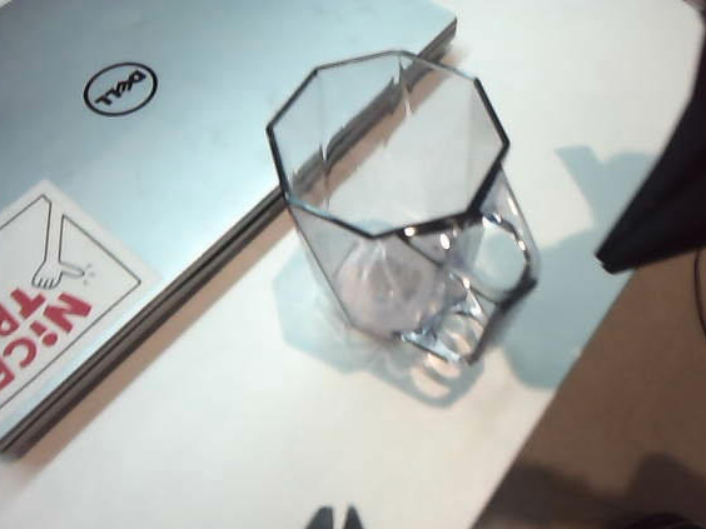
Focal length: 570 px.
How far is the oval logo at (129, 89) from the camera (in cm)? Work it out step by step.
Actual size: about 3.9 cm
Endpoints: (84, 89), (155, 89)
Apparent size = 155 - 84 = 71 px
Depth = focal length * actual size / apparent size = 570 * 3.9 / 71 = 31.3 cm
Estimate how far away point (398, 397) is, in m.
0.26
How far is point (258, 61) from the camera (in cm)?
32.2
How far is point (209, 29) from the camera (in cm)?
33.3
